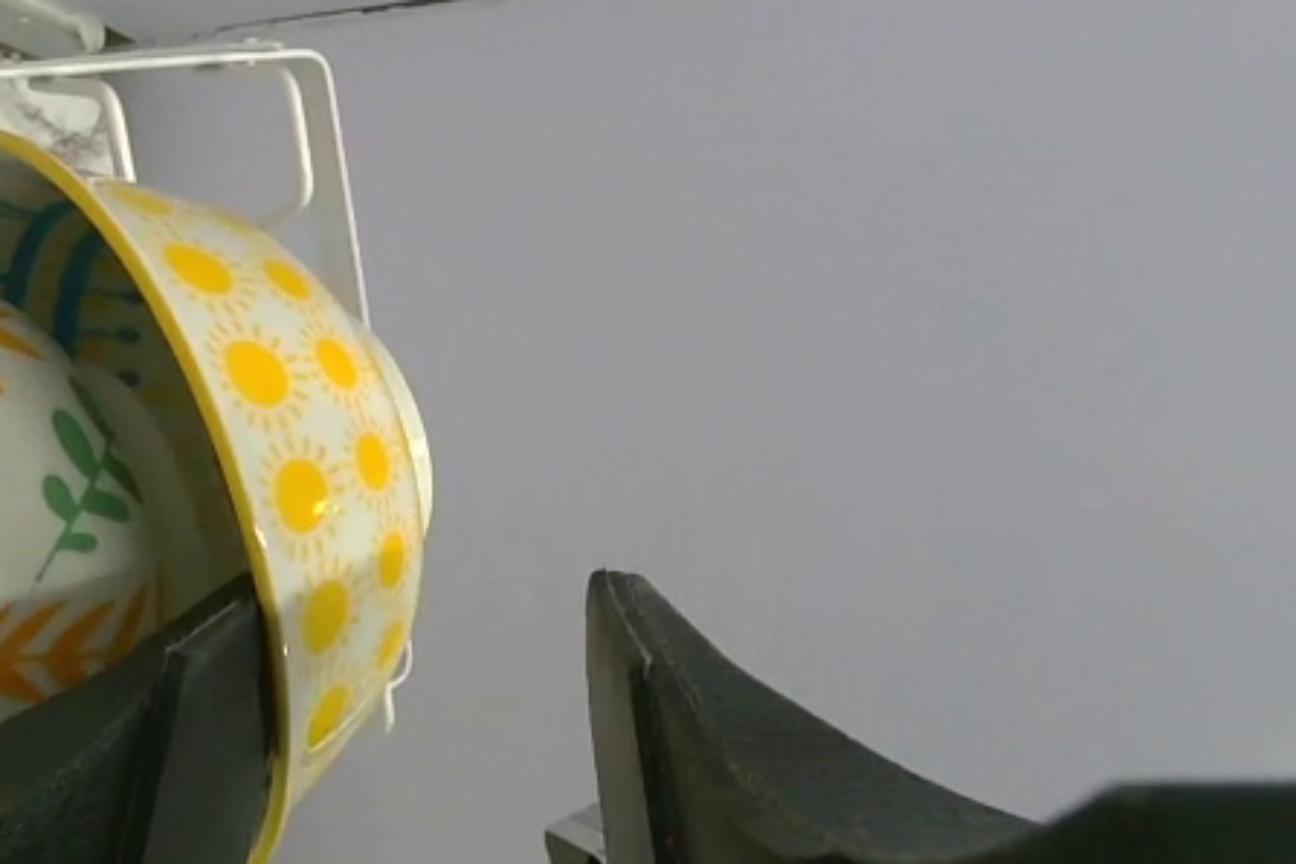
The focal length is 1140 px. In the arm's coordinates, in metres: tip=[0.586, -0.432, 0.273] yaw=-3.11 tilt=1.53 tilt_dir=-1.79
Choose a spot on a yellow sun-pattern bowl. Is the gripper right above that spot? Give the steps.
Yellow sun-pattern bowl: at (276, 395)
Where the gripper would land: (351, 599)
Gap right in the picture ≈ -0.017 m
Gap up in the picture ≈ 0.022 m
Picture right, in the arm's axes = (cos(yaw), sin(yaw)) = (cos(-3.11), sin(-3.11)) = (-1.000, -0.032)
Picture up, in the arm's axes = (-sin(yaw), cos(yaw)) = (0.032, -1.000)
Move = gap right × picture right + gap up × picture up = -0.017 × (-1.000, -0.032) + 0.022 × (0.032, -1.000) = (0.018, -0.021) m
Goal = tip + move = (0.586, -0.432) + (0.018, -0.021) = (0.604, -0.453) m
Length of the move = √(0.018² + (-0.021)²) = 0.028 m
Lined up (within 0.02 m)? 0.028 ≥ 0.02, so no
